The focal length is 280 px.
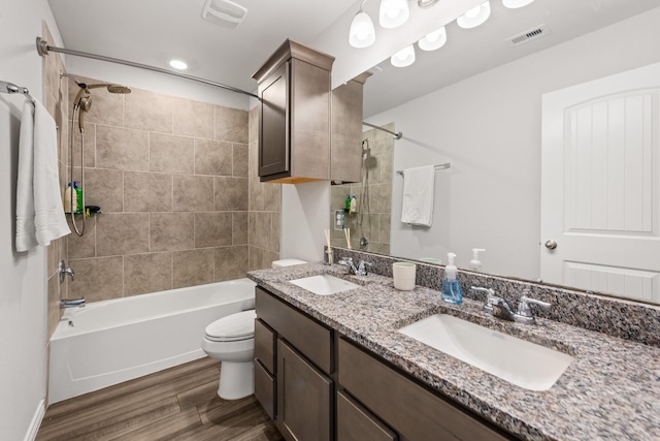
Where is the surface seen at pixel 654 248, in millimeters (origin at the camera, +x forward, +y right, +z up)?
(796, 919, -79)

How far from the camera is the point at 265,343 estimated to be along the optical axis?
1.54m

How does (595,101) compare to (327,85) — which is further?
(327,85)

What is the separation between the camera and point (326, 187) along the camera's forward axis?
209 cm

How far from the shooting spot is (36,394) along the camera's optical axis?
62.9 inches

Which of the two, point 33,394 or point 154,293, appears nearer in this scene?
point 33,394

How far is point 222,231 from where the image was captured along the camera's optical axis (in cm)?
319

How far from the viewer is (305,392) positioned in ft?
3.84

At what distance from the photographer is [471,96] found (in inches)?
47.8

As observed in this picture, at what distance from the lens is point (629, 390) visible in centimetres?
59

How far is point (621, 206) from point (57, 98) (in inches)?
126

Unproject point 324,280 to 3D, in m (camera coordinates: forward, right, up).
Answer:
(1.76, -0.04, -0.37)

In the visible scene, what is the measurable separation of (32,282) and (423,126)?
2221 millimetres

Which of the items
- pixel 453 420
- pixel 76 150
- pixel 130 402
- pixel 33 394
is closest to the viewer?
pixel 453 420

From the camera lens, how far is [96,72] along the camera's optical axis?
8.09 ft

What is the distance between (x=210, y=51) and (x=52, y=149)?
4.62 ft

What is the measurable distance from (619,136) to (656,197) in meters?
0.20

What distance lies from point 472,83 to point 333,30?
1247 millimetres

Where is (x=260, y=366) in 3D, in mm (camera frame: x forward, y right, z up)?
(1606, -398, -831)

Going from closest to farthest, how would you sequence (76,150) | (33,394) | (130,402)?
(33,394)
(130,402)
(76,150)

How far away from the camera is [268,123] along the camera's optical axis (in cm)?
204

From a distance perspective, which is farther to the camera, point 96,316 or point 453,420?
point 96,316

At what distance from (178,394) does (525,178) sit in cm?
239
